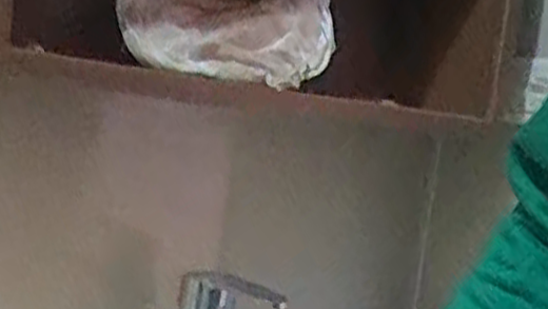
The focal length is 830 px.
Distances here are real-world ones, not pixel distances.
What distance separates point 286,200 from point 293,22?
9.75 inches

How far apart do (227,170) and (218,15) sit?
0.19 meters

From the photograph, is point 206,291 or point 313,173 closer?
point 206,291

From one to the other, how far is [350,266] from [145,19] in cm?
44.2

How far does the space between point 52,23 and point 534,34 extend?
47.9 cm

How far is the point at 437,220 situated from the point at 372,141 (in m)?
0.14

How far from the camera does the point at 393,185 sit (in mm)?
961

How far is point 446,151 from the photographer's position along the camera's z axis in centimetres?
97.8

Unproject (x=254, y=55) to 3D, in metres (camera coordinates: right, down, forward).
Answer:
(-0.015, -0.078, 0.655)

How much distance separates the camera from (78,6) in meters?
0.62

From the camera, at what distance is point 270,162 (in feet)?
2.77

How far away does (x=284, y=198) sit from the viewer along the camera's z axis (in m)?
0.87

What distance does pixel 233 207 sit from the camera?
2.692 ft

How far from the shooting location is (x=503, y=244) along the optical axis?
1.332 ft

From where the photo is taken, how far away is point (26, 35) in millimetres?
566

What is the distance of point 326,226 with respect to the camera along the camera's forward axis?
36.32 inches

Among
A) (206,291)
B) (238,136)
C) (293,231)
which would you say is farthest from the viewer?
(293,231)

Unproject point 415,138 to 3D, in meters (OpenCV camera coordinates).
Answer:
(0.163, -0.018, 0.958)

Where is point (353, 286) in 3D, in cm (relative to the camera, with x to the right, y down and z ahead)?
(9.1, 15.1, 95.0)

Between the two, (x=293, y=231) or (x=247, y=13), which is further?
(x=293, y=231)

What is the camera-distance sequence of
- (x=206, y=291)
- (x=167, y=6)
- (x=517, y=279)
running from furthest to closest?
(x=206, y=291), (x=167, y=6), (x=517, y=279)

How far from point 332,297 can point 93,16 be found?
44.3 cm

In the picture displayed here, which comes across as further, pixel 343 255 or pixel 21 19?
pixel 343 255
